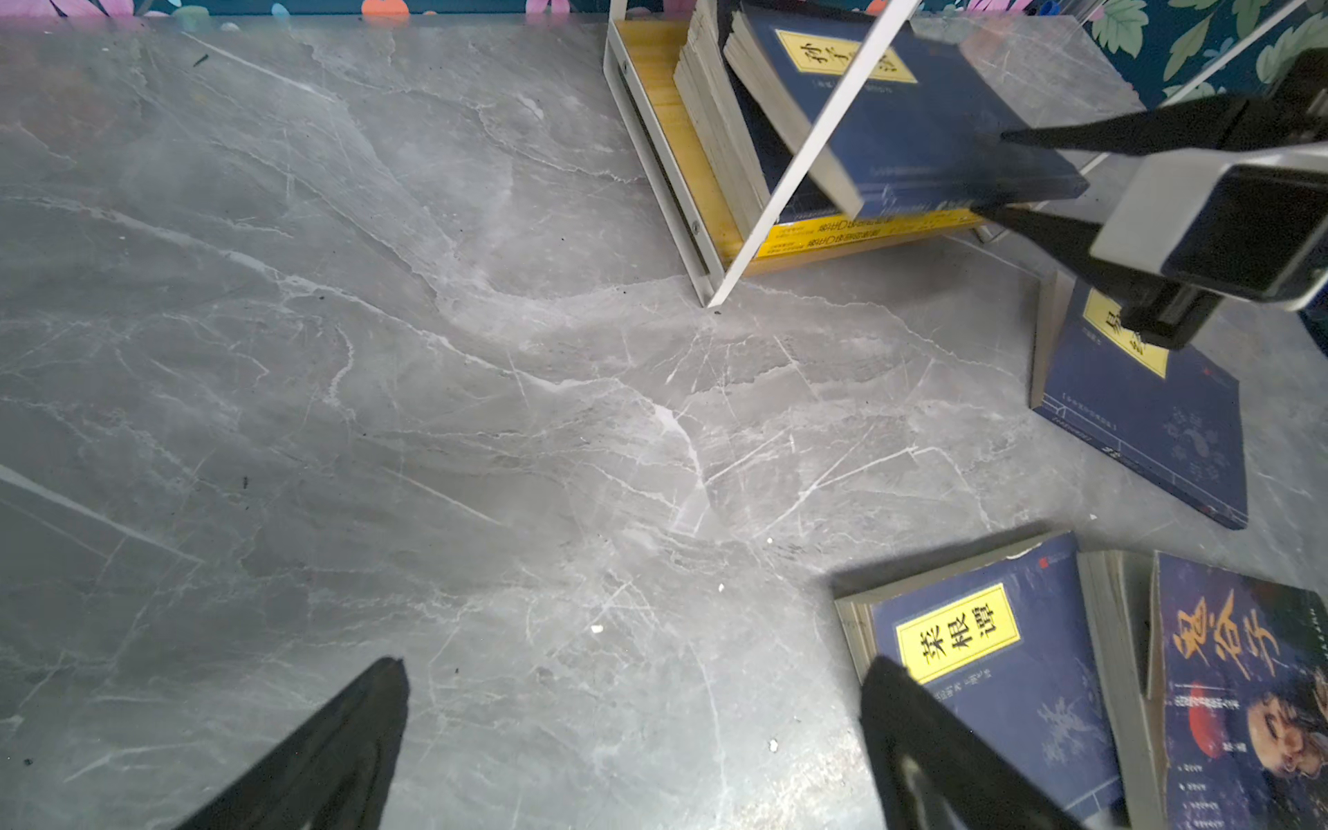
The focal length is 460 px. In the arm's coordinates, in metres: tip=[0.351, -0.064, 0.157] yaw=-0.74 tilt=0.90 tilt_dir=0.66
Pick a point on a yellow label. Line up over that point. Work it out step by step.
Yellow label: at (965, 629)
Where the gripper would land: (571, 662)
Offset right in the image: about 0.220 m
Offset up in the image: about 0.011 m
Image right, in the arm's axes = (cos(yaw), sin(yaw)) = (cos(-0.74), sin(-0.74)) = (0.738, -0.674)
Image up, in the arm's axes = (-sin(yaw), cos(yaw)) = (0.674, 0.738)
Move = offset right * image right + offset up * image up = 0.220 * (0.738, -0.674) + 0.011 * (0.674, 0.738) = (0.170, -0.140) m
Target = tip + move = (0.351, -0.064) + (0.170, -0.140) = (0.521, -0.204) m
Length of the move = sqrt(0.170^2 + (-0.140)^2) = 0.220 m
Lined up before moving (within 0.02 m)? 0.220 >= 0.02, so no
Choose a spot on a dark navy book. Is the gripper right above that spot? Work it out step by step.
Dark navy book: at (920, 151)
Where the gripper would land: (571, 662)
Offset right in the image: about 0.165 m
Offset up in the image: about 0.230 m
Image right, in the arm's axes = (cos(yaw), sin(yaw)) = (cos(-0.74), sin(-0.74)) = (0.738, -0.674)
Image up, in the arm's axes = (-sin(yaw), cos(yaw)) = (0.674, 0.738)
Move = offset right * image right + offset up * image up = 0.165 * (0.738, -0.674) + 0.230 * (0.674, 0.738) = (0.277, 0.059) m
Target = tip + move = (0.351, -0.064) + (0.277, 0.059) = (0.628, -0.005) m
Length of the move = sqrt(0.277^2 + 0.059^2) = 0.283 m
Lined up (within 0.02 m)? 0.283 >= 0.02, so no
